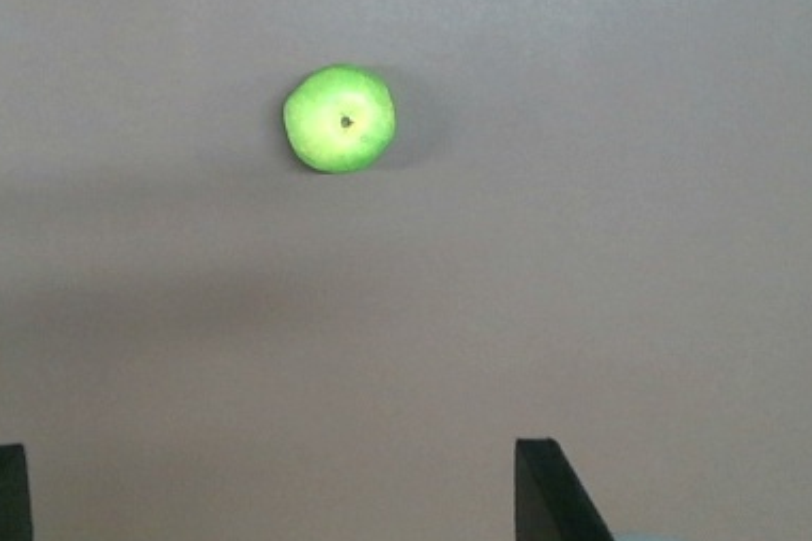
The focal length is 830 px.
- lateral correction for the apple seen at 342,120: right
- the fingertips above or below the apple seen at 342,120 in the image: below
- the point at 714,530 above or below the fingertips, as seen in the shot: below
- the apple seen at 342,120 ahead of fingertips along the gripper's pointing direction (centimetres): 40.1
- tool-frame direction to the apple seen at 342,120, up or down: up
